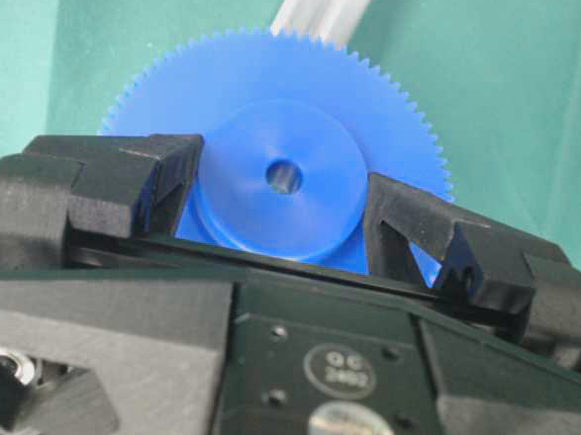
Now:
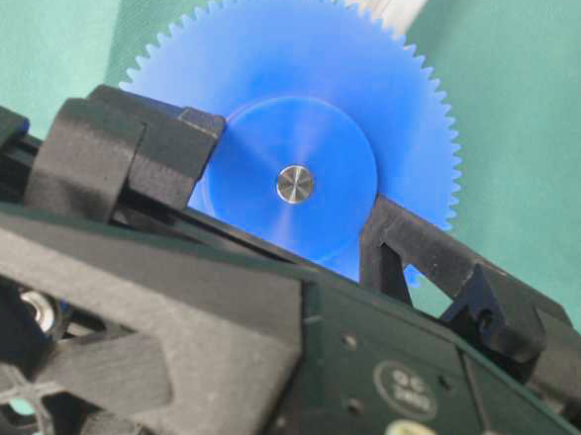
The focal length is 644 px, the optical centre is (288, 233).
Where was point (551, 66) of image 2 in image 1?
[460, 164]
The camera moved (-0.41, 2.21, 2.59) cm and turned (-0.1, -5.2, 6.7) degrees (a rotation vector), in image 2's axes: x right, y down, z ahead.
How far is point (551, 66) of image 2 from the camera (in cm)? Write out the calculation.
In image 1: (460, 164)
Lens distortion: small
With the camera's turn undone = (460, 164) rotated by (0.1, 5.2, -6.7) degrees = (515, 137)
Parallax in y = 137 − 66 = 71 px
Pixels from centre = 137 − 233 = -96 px
Depth = (focal length × move down − pixels from centre × move ahead) / parallax = (644 × 2.21 − (-96) × 2.59) / 71 = (1423.24 − (-248.64)) / 71 = 1671.88 / 71 = 23.5 cm
